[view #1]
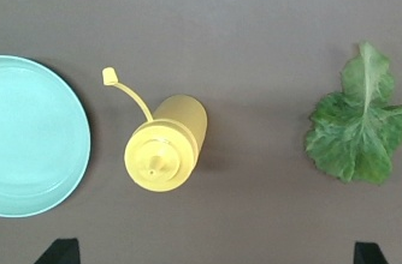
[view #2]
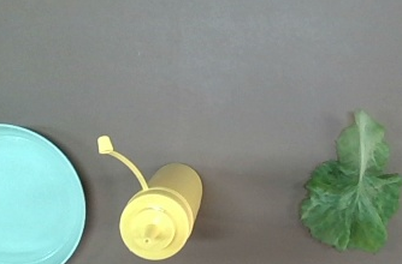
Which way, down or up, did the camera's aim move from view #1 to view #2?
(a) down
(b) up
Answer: b
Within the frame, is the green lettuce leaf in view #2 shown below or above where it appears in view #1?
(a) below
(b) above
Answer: a
